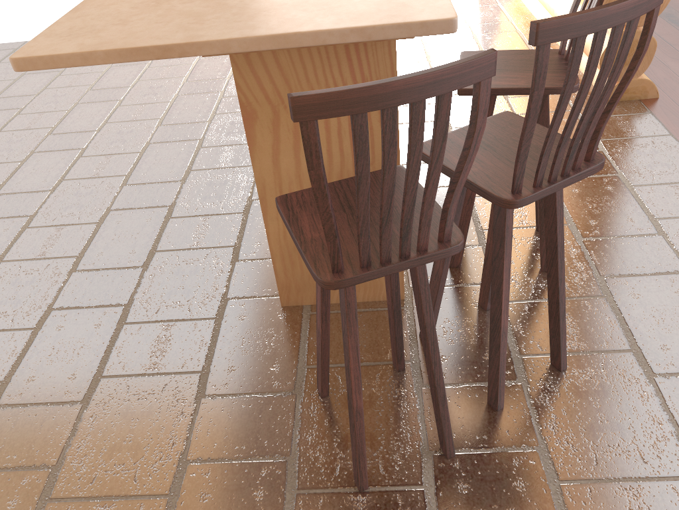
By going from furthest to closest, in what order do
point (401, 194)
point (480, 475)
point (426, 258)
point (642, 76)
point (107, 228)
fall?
point (642, 76), point (107, 228), point (480, 475), point (401, 194), point (426, 258)

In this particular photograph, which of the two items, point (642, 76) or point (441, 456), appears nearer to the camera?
point (441, 456)

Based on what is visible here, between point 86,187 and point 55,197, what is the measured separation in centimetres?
18

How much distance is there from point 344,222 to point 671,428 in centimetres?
132

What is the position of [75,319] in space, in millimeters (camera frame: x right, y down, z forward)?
(-1179, 288, 2624)

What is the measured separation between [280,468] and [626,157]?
2.56 m

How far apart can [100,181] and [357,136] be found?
296cm

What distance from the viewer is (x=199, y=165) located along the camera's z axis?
3675 millimetres

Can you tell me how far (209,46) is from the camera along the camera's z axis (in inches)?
60.3

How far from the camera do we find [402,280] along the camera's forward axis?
2464mm

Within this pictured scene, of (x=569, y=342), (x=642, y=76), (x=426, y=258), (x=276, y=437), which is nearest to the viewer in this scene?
(x=426, y=258)

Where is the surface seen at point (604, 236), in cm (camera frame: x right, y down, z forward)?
(123, -8, 274)

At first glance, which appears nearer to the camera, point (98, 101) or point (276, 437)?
point (276, 437)

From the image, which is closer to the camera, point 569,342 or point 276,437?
point 276,437

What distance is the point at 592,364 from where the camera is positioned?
2.16 metres

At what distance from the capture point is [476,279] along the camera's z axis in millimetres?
2585

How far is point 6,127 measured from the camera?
4.45m

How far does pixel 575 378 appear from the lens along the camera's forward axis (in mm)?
2114

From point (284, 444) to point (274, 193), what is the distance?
2.96 ft

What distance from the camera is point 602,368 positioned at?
7.02 ft

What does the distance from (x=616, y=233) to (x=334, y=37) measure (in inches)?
73.1

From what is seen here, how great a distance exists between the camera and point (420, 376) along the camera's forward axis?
2190mm

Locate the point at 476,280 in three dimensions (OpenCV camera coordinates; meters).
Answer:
(0.60, 0.11, 2.58)
